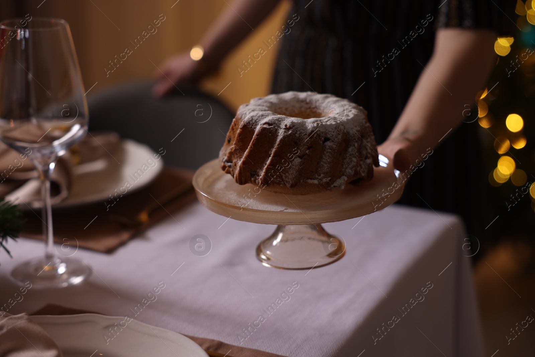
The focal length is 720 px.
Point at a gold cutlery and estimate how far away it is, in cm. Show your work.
Position in the image: (151, 207)
Edges: (121, 223), (192, 185)
Apparent size = sqrt((192 - 121)^2 + (223 - 185)^2) = 81 px
Physical size: about 13.3 cm
Depth = focal length * physical size / apparent size = 720 * 13.3 / 81 = 118.2 cm
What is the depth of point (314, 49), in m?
1.580
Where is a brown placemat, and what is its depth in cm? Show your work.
Position in the image: (102, 215)
Edges: (22, 236), (192, 188)
Apparent size = sqrt((192 - 22)^2 + (236 - 188)^2) = 177 px
Physical size: about 28.6 cm
Depth = focal length * physical size / apparent size = 720 * 28.6 / 177 = 116.3 cm
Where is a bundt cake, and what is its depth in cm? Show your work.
Position in the image: (299, 144)
Edges: (223, 145), (374, 143)
Apparent size = sqrt((374 - 223)^2 + (145 - 143)^2) = 151 px
Physical size: about 20.0 cm
Depth = focal length * physical size / apparent size = 720 * 20.0 / 151 = 95.4 cm
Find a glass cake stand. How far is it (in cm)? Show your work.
Position in the image: (297, 213)
Edges: (199, 200), (398, 198)
Apparent size = sqrt((398 - 199)^2 + (200 - 198)^2) = 199 px
Physical size: about 26.4 cm
Depth = focal length * physical size / apparent size = 720 * 26.4 / 199 = 95.5 cm
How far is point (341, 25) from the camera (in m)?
1.498
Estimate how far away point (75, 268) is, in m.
1.028
